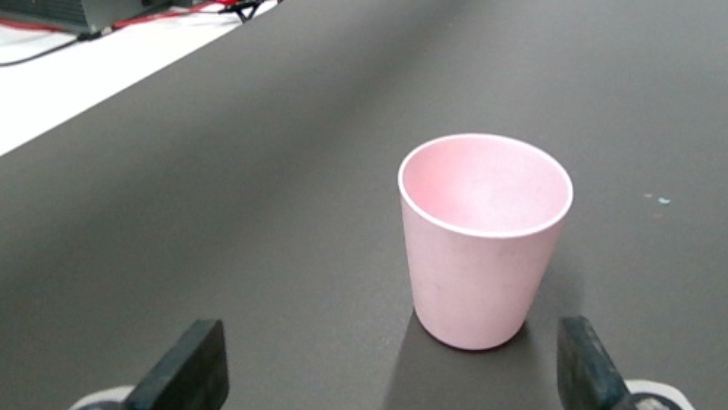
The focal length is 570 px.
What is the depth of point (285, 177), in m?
0.383
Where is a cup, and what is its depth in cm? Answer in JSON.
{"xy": [485, 238], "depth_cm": 22.0}
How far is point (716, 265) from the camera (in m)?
0.329
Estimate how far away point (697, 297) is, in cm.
30.6
